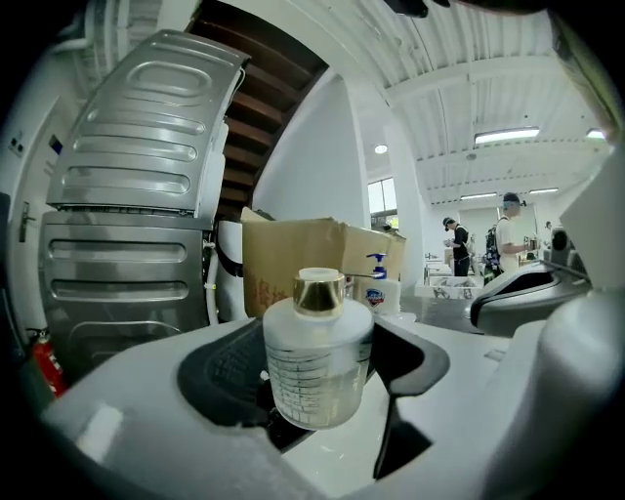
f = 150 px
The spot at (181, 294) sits 28.1 cm from the camera.
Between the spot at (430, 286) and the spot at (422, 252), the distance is 57.0 cm.
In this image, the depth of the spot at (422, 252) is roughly 127.7 cm.
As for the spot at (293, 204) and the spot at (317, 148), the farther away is the spot at (293, 204).
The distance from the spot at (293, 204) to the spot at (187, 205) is 106.9 cm.
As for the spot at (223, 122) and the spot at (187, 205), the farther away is the spot at (223, 122).
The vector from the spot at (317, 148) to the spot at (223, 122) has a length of 85.0 cm.
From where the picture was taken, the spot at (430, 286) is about 83.3 cm away.
